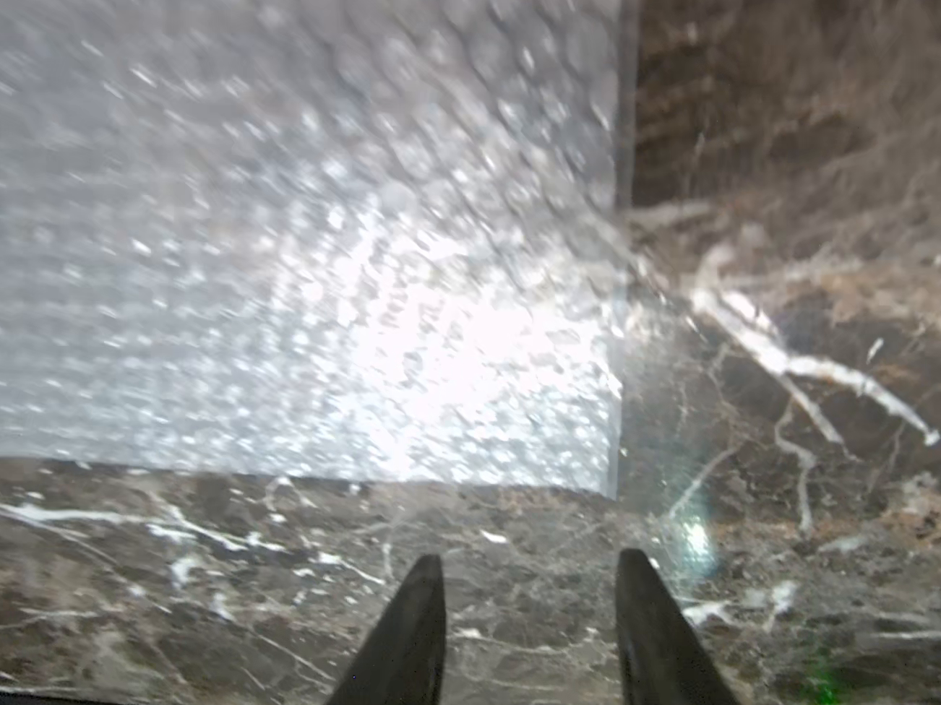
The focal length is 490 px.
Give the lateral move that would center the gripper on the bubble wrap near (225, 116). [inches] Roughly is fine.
3 in left
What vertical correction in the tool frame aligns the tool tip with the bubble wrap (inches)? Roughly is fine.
3 in up
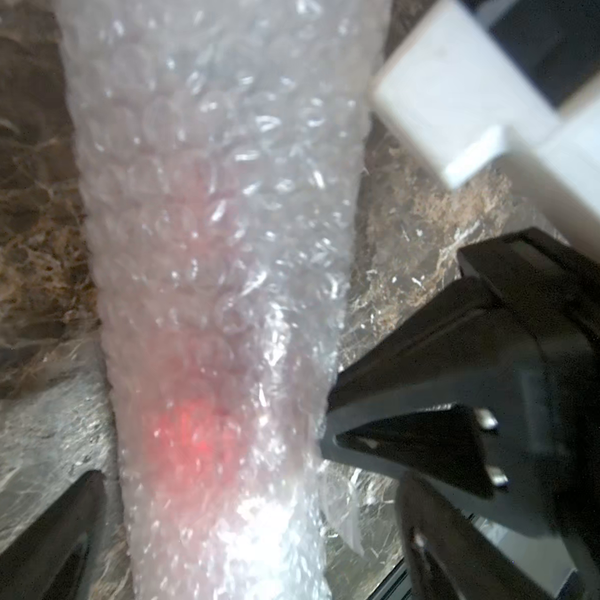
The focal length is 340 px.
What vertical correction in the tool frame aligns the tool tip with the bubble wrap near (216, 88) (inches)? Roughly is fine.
4 in up
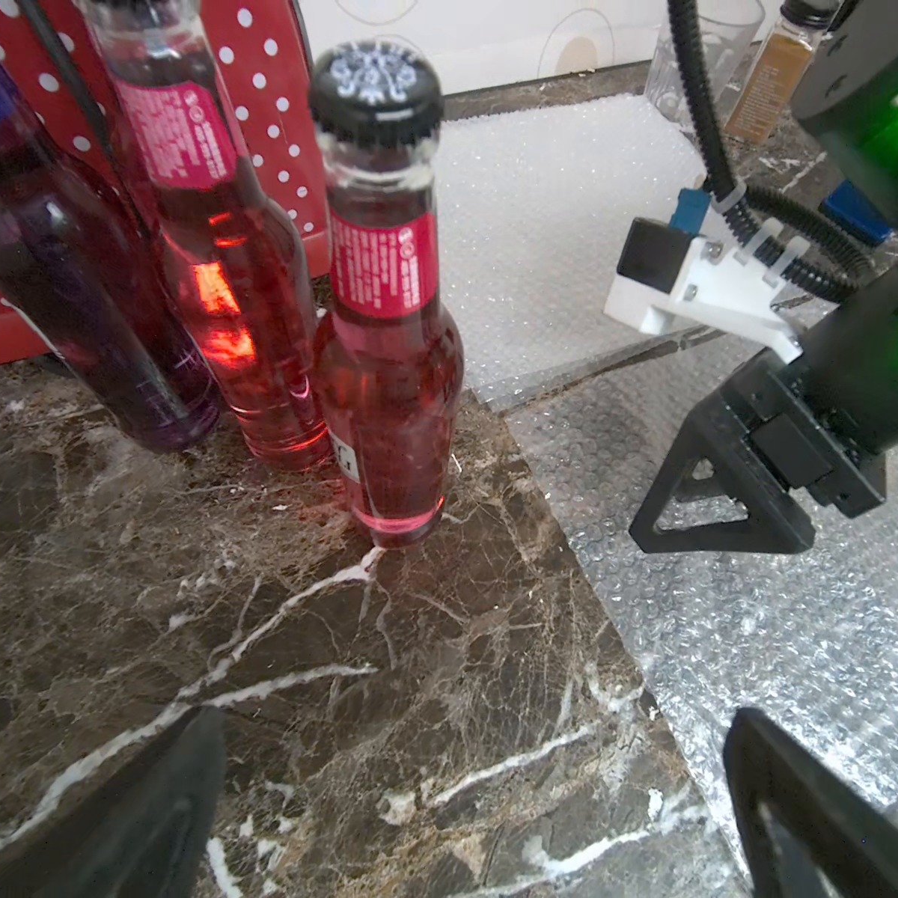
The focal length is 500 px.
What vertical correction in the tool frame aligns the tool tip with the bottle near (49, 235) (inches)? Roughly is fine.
3 in up
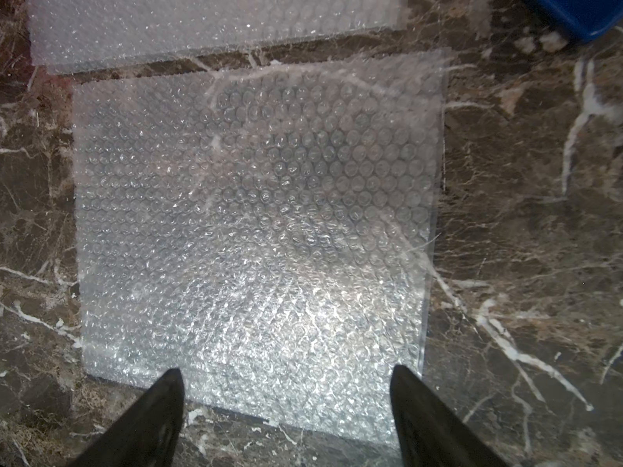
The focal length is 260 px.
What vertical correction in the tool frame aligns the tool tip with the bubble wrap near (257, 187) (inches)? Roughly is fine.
1 in up
